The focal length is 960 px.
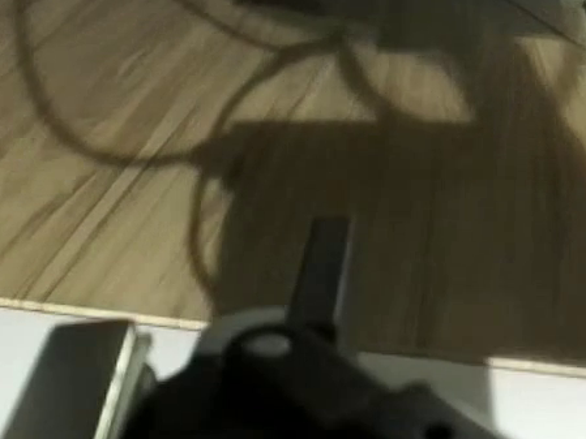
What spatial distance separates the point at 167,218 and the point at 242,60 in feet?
1.128

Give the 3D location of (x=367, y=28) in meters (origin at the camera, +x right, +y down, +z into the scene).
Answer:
(0.091, -0.236, 1.167)

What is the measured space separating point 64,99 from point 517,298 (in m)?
0.490

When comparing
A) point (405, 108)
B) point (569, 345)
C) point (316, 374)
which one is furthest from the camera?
point (405, 108)

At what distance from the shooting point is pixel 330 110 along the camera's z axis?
94.9 centimetres

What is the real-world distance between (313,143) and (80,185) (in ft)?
0.676

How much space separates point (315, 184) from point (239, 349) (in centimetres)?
70.0

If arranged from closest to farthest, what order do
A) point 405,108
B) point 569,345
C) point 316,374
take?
point 316,374 → point 569,345 → point 405,108

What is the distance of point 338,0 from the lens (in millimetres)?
1256

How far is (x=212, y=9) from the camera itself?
119.7 centimetres

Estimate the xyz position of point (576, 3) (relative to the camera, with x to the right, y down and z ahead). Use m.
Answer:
(0.398, -0.307, 1.297)

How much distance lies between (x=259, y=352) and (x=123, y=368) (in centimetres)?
1.5

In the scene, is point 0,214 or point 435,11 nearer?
point 0,214

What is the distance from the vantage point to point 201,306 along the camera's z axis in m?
0.658

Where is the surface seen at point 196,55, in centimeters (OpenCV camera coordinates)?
(-10.3, -18.0, 106.1)

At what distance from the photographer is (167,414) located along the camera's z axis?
4.52 inches

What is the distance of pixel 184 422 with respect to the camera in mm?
115

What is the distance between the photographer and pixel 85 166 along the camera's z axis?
82.7 cm

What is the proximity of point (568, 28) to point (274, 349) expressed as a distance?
1.178 m

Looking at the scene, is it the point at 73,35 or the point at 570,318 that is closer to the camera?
the point at 570,318

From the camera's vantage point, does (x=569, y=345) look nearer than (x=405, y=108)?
Yes

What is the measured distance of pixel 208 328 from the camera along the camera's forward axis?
634mm

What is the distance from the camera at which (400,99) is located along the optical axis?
97.5 centimetres
